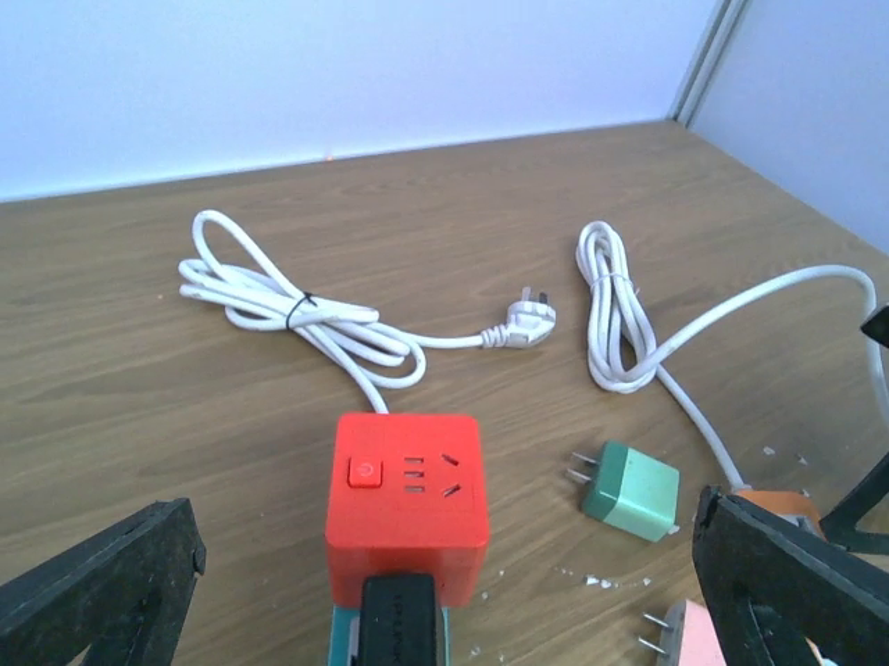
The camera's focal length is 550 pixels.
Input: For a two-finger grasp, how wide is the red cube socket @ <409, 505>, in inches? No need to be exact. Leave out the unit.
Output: 2
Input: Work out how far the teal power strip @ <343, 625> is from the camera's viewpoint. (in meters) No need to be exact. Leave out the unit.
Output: 0.22
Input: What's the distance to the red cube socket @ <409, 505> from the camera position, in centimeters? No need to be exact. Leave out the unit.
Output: 20
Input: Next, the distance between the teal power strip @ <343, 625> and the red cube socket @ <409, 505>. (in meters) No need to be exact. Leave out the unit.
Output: 0.07
